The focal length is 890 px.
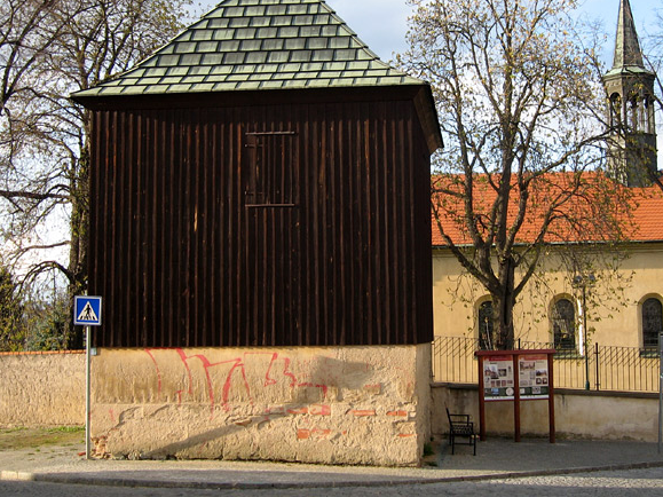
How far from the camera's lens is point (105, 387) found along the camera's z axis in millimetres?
15513

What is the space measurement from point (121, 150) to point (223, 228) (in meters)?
2.34

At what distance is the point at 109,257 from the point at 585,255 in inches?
489

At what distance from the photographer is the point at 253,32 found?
1644 cm

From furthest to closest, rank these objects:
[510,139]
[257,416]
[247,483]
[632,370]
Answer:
[632,370] → [510,139] → [257,416] → [247,483]

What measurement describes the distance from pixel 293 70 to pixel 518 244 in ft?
45.2

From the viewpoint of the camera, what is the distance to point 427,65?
22.0 meters

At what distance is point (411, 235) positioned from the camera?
15.1 metres

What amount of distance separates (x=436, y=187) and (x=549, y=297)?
39.5 feet

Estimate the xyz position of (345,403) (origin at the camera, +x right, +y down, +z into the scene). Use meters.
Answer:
(0.23, 2.58, 14.90)

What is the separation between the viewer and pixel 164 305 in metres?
15.5

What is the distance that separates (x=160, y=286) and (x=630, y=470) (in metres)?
9.14

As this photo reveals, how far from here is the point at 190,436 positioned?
15281 mm

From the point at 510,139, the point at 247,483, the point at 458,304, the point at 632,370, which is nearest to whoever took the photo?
the point at 247,483

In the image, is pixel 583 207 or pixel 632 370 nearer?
pixel 583 207

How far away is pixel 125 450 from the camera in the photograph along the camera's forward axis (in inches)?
606

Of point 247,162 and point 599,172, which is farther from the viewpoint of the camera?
point 599,172

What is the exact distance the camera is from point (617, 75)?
3596 cm

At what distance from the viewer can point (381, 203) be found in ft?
50.0

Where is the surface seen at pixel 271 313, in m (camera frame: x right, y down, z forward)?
(-1.01, 1.10, 15.24)

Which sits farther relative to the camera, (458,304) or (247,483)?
(458,304)

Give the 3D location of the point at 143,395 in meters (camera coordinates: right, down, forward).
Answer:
(-3.18, 2.49, 15.40)

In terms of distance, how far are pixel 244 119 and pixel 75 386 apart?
8070 mm
